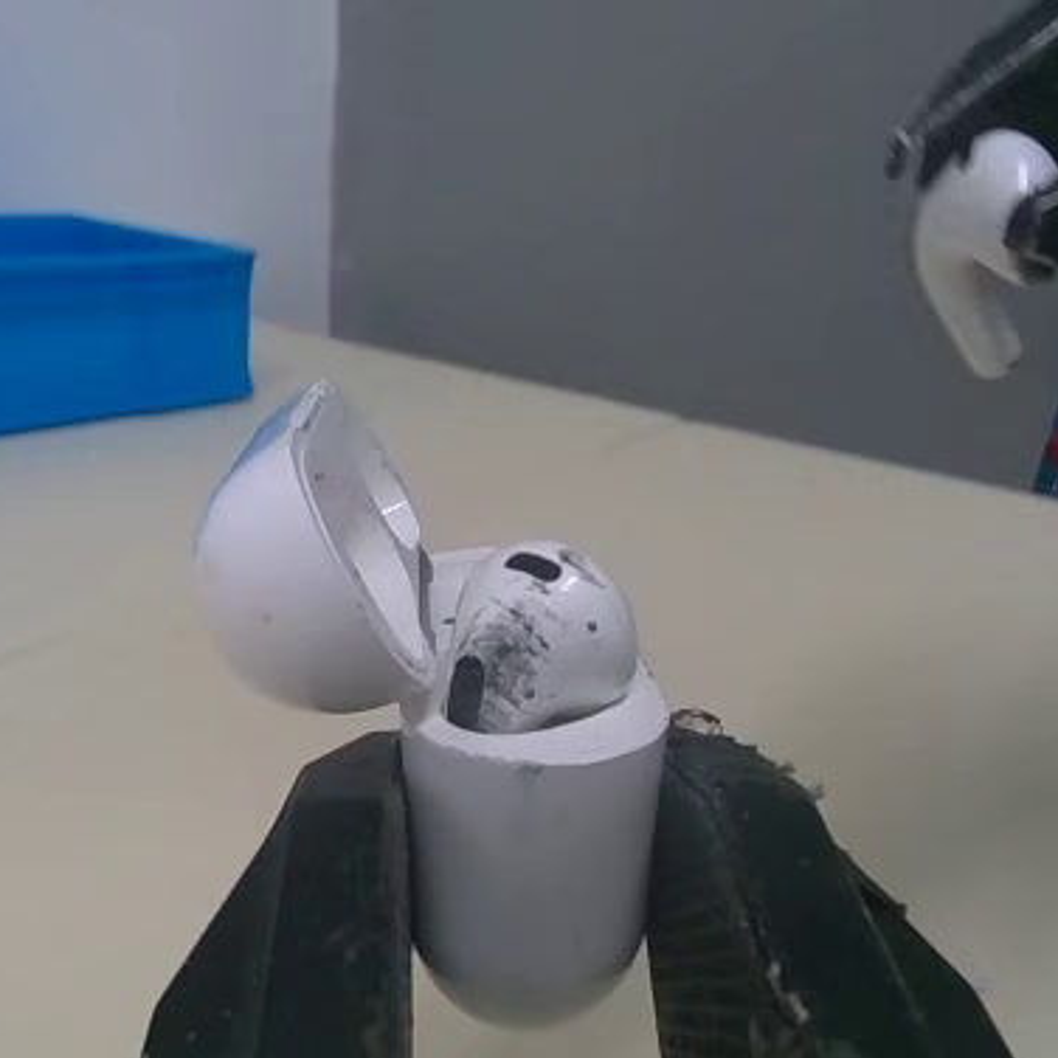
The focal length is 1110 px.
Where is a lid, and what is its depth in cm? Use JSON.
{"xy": [310, 561], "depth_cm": 7.9}
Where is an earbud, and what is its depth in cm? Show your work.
Location: (541, 654)
Opposite edges: (451, 637), (637, 637)
Size in pixels = 637 - 451 = 186 px
Real size ≈ 1.4 cm
Distance from the camera = focal length * real size / size in pixels = 1110 * 1.4 / 186 = 8.4 cm
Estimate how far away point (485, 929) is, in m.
0.081
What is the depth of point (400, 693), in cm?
8.2
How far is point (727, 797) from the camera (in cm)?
7.7
